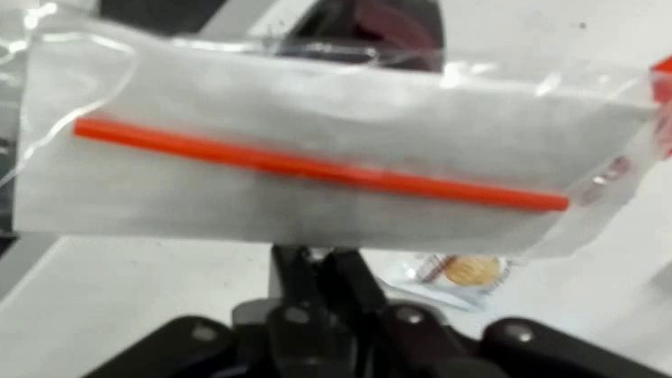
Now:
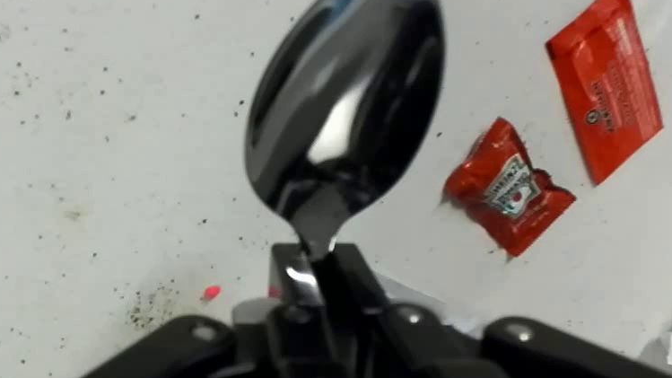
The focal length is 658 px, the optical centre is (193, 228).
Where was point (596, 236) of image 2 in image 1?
[649, 192]
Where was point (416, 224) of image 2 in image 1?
hidden
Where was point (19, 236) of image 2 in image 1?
hidden
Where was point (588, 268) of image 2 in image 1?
[637, 212]
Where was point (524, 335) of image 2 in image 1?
on the gripper
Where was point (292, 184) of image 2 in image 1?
moved
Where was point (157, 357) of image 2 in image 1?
on the gripper
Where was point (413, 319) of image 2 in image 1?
on the gripper
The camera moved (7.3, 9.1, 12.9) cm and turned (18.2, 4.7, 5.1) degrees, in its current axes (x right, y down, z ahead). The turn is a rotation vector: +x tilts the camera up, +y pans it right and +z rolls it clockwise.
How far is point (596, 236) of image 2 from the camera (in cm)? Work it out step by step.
Match in image 1: (649, 192)
Lens distortion: small
Corrected for the turn = (649, 192) rotated by (-18.2, -4.7, -5.1) degrees = (587, 363)
Disparity in y = 363 - 236 = 127 px
Pixels from centre = 363 - 228 = 135 px
Depth = (focal length * move down - pixels from centre * move ahead) / disparity = (658 * 9.1 - 135 * 12.9) / 127 = (5987.8 - 1741.5) / 127 = 4246.3 / 127 = 33.4 cm
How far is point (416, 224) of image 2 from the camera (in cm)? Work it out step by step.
Match in image 1: hidden, so can't triangulate
Depth by eye ≈ 28.8 cm
